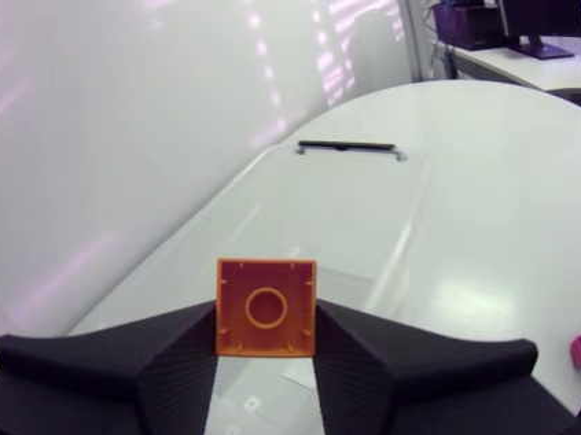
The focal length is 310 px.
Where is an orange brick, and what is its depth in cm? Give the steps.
Location: (267, 305)
Opposite edges: (264, 356), (266, 260)
Size in the image = sqrt((266 - 264)^2 + (356 - 260)^2) = 96 px
Real size ≈ 3.1 cm
Distance = focal length * real size / size in the image = 310 * 3.1 / 96 = 10.0 cm
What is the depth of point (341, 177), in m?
0.312
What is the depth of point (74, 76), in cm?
40.6
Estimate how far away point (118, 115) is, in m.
0.486
